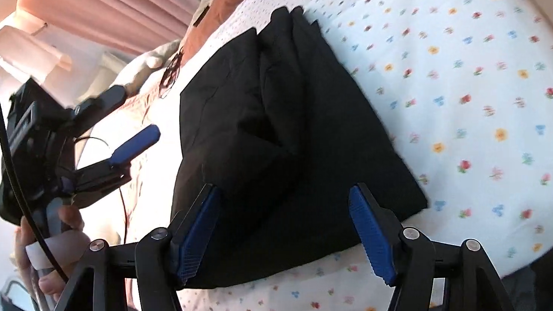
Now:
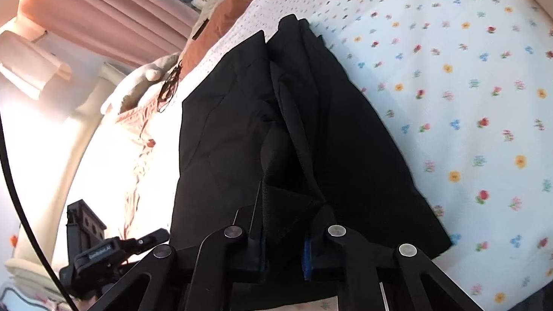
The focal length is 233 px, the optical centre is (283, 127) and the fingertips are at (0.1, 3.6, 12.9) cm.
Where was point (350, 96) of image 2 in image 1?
[338, 80]
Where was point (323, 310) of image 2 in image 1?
[318, 277]
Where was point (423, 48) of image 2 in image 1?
[412, 32]
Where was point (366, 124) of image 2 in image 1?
[353, 104]
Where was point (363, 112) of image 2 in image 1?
[349, 94]
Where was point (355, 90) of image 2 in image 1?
[344, 73]
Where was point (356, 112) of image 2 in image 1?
[343, 94]
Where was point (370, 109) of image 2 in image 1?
[357, 91]
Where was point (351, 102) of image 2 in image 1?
[338, 86]
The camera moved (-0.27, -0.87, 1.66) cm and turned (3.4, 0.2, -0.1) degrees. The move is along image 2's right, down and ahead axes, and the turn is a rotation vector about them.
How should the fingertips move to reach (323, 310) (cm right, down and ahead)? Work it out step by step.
Match in image 1: (318, 277)
Lens distortion: too large to triangulate
Depth ≈ 12.4 cm
Right of the camera ≈ 2.8 cm
Down from the camera ≈ 12.9 cm
Offset = (right, down, depth) - fingertips = (2.8, 12.9, 12.4) - (0.1, 3.6, 12.9) = (2.7, 9.3, -0.5) cm
Between the fingers? no
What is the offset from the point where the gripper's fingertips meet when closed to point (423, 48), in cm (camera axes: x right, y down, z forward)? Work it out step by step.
Match in image 1: (412, 32)
Lens distortion: too large to triangulate
Depth ≈ 16.0 cm
Right of the camera ≈ 11.7 cm
Down from the camera ≈ -6.6 cm
Offset = (right, down, depth) - fingertips = (11.7, -6.6, 16.0) - (0.1, 3.6, 12.9) = (11.6, -10.2, 3.1) cm
Between the fingers? no
